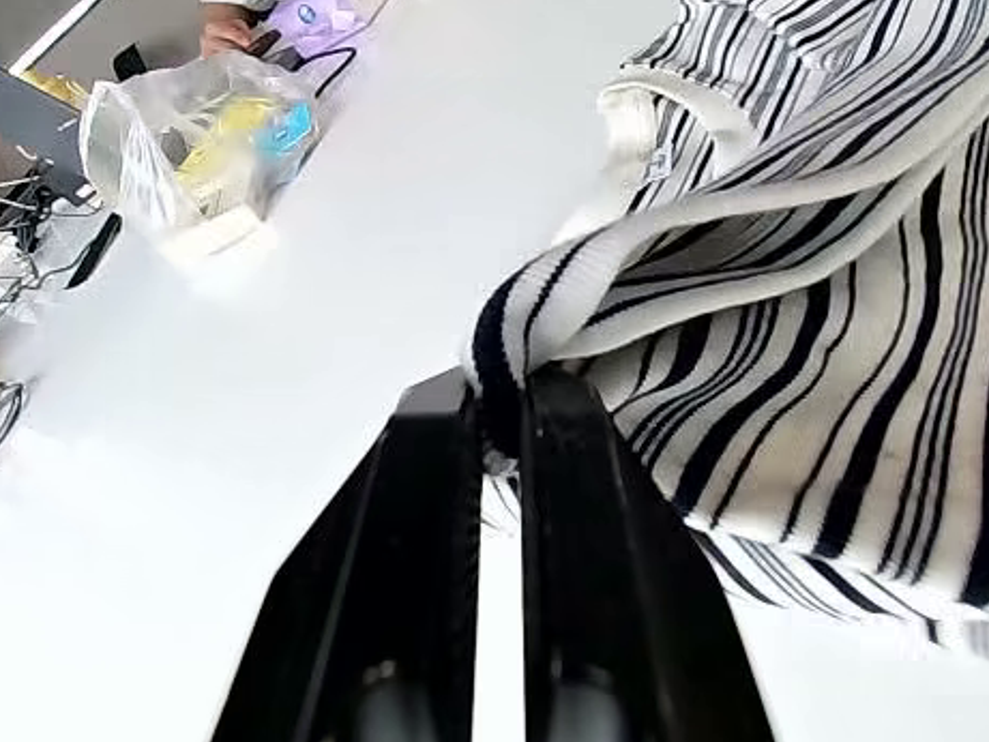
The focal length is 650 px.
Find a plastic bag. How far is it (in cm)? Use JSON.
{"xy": [189, 144], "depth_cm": 57.2}
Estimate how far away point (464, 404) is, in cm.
8.2
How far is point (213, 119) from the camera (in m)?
0.603
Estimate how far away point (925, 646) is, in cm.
14.0
